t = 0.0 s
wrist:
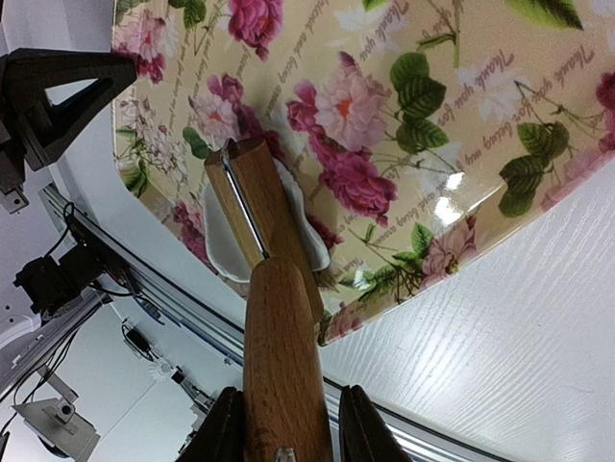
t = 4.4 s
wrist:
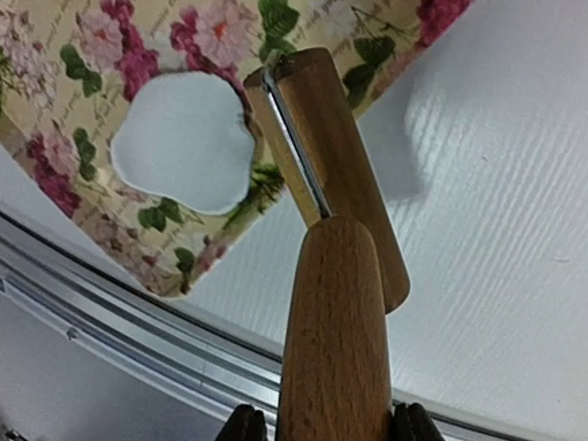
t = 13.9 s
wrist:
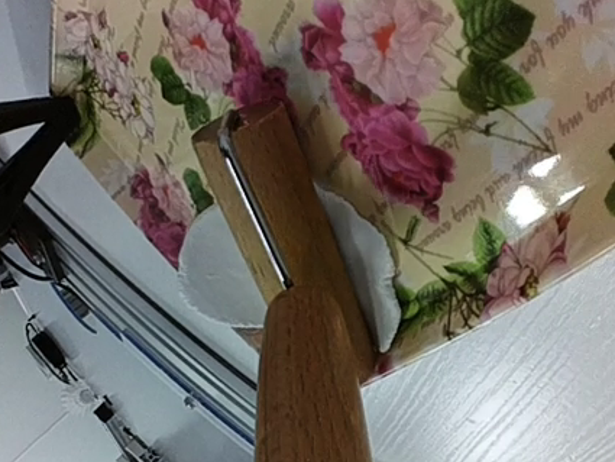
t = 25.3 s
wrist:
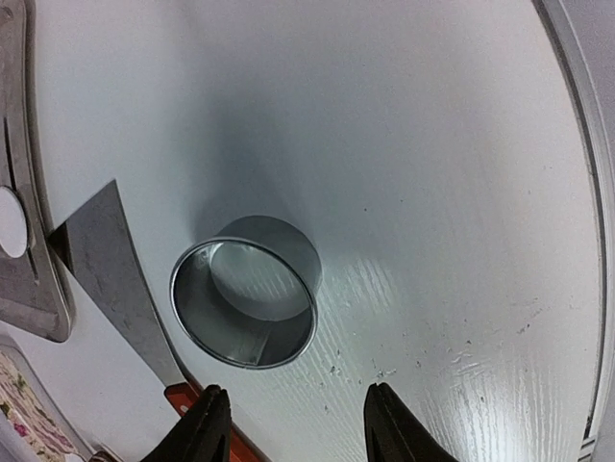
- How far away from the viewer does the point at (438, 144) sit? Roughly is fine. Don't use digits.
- Twelve centimetres
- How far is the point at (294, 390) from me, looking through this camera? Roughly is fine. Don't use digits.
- Eighteen centimetres
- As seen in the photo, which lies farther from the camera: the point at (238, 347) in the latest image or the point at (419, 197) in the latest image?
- The point at (238, 347) in the latest image
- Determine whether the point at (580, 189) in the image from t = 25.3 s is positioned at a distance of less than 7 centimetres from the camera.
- Nope
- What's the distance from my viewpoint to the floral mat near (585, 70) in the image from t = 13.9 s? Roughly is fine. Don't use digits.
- Nine centimetres
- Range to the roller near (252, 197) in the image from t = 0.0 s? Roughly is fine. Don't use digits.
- Thirteen centimetres
